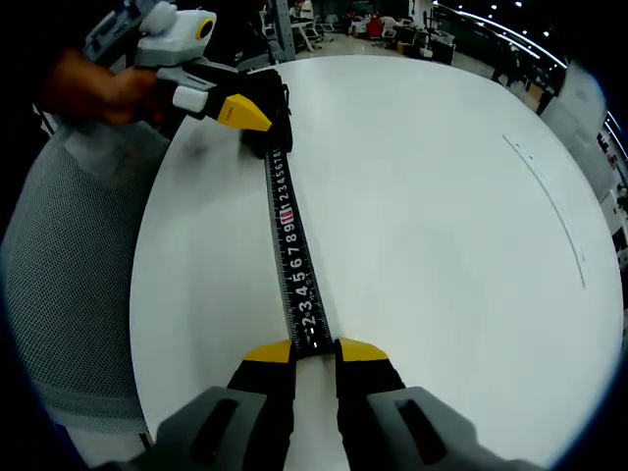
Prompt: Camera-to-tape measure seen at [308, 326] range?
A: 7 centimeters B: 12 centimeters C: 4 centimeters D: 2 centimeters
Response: B: 12 centimeters

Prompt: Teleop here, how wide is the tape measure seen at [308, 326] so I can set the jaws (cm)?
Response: 2 centimeters

